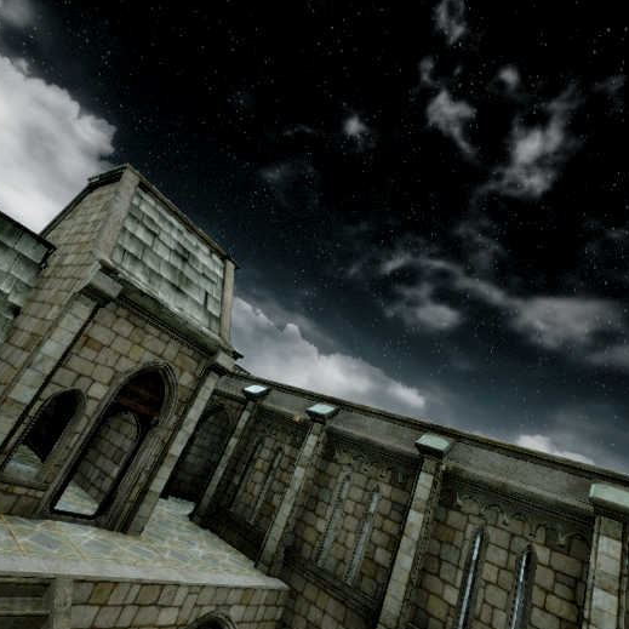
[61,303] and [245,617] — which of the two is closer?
[61,303]

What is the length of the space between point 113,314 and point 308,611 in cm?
885

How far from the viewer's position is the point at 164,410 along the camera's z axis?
987 cm

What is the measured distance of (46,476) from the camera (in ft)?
25.6

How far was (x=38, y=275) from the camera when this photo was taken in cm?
1016

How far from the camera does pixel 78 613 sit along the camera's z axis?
6375 millimetres

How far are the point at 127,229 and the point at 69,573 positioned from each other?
730 centimetres

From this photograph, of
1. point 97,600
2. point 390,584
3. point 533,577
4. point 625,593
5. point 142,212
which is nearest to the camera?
point 97,600

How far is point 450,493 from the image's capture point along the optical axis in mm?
9789

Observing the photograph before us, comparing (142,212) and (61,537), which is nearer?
(61,537)

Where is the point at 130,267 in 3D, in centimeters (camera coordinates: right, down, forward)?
(-445, -115, 934)

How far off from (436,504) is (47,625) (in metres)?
8.03

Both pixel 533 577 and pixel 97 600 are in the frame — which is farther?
pixel 533 577

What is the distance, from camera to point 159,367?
954 cm

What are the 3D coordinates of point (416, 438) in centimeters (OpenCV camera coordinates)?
(283, 343, 1086)

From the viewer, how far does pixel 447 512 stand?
961 centimetres

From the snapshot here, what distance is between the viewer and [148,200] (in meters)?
11.1

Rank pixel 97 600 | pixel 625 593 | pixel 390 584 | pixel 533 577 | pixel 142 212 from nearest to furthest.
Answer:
pixel 97 600, pixel 625 593, pixel 533 577, pixel 390 584, pixel 142 212

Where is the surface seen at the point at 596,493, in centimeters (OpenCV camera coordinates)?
(564, 357, 781)

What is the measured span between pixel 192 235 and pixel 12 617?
9695 mm

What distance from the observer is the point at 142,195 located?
1098 cm

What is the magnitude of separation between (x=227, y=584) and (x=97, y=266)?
7563mm

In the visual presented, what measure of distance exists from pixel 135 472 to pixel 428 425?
7558mm
